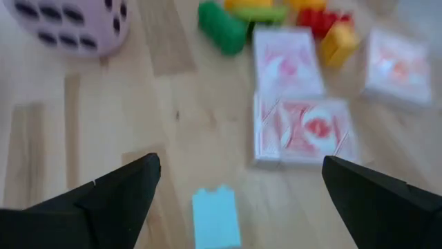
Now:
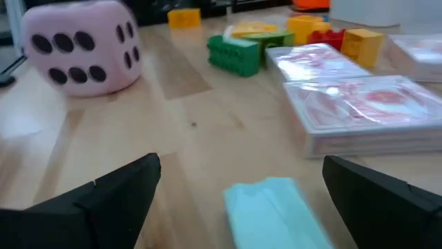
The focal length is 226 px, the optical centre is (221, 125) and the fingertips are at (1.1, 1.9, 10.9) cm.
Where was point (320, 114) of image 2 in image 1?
[269, 137]
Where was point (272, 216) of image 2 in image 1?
[217, 222]
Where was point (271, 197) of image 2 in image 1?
[220, 207]
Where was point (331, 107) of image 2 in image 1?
[279, 131]
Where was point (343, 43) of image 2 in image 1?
[326, 38]
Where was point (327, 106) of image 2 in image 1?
[277, 129]
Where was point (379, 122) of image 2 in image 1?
[302, 157]
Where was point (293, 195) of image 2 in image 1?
[231, 208]
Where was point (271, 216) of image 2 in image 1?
[217, 220]
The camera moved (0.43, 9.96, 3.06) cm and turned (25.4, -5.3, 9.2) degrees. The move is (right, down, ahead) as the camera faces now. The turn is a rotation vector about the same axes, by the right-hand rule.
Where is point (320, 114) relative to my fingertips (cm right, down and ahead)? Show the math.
Same point in image 1: (269, 137)
Lens distortion: small
Without the rotation = (269, 137) rotated by (-25.4, 5.3, -9.2) degrees = (310, 237)
Shift in y = 237 − 114 = 123 px
Pixels from centre = 237 − 125 = 112 px
Depth = (focal length × move down − pixels from centre × move ahead) / shift = (226 × 9.96 − 112 × 3.06) / 123 = (2250.96 − 342.72) / 123 = 1908.24 / 123 = 15.5 cm
Right of the camera = (x − centre x) × depth / focal length = (320 − 221) × 15.5 / 226 = 6.8 cm
Down from the camera = (y − centre y) × depth / focal length = (114 − 125) × 15.5 / 226 = -0.8 cm
Offset = (right, down, depth) − fingertips = (6.8, -0.8, 15.5) − (1.1, 1.9, 10.9) = (5.7, -2.7, 4.6) cm
Between the fingers? no
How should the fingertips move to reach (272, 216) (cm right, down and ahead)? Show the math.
Same point in image 1: (217, 222)
Lens distortion: small
Without the rotation = (217, 222) rotated by (-25.4, 5.3, -9.2) degrees = (273, 380)
Shift in y = 380 − 216 = 164 px
Pixels from centre = 380 − 125 = 255 px
Depth = (focal length × move down − pixels from centre × move ahead) / shift = (226 × 9.96 − 255 × 3.06) / 164 = (2250.96 − 780.3) / 164 = 1470.66 / 164 = 9.0 cm
Right of the camera = (x − centre x) × depth / focal length = (272 − 221) × 9.0 / 226 = 2.0 cm
Down from the camera = (y − centre y) × depth / focal length = (216 − 125) × 9.0 / 226 = 3.6 cm
Offset = (right, down, depth) − fingertips = (2.0, 3.6, 9.0) − (1.1, 1.9, 10.9) = (0.9, 1.7, -1.9) cm
Between the fingers? yes
